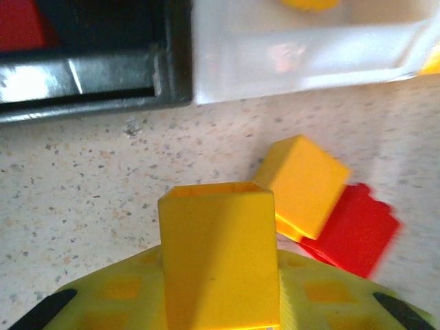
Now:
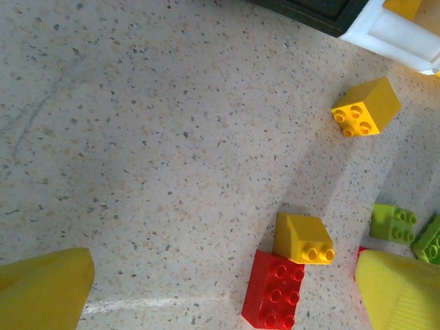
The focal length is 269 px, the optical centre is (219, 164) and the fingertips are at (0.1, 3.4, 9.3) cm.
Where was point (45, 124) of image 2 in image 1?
out of view
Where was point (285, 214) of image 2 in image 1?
out of view
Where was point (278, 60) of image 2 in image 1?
[120, 162]
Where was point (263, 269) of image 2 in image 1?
out of view
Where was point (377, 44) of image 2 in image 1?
[270, 85]
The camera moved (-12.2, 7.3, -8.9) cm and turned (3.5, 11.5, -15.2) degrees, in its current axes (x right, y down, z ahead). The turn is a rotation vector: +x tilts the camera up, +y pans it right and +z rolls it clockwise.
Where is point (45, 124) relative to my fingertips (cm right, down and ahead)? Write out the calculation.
In image 1: out of view, so can't triangulate
Estimated depth ≈ 14.6 cm
Right of the camera ≈ -9.6 cm
Down from the camera ≈ -2.2 cm
Offset = (right, down, depth) - fingertips = (-9.6, -2.2, 14.6) - (0.1, 3.4, 9.3) = (-9.7, -5.6, 5.3) cm
If I closed now, would that point be between the fingertips? no
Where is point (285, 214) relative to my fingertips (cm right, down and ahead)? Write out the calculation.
In image 1: out of view, so can't triangulate
Estimated depth ≈ 20.2 cm
Right of the camera = (x - centre x) · depth / focal length = (285 - 219) · 20.2 / 269 = 5.0 cm
Down from the camera = (y - centre y) · depth / focal length = (214 - 164) · 20.2 / 269 = 3.8 cm
Offset = (right, down, depth) - fingertips = (5.0, 3.8, 20.2) - (0.1, 3.4, 9.3) = (4.9, 0.4, 10.9) cm
If I closed now, would that point be between the fingertips? no
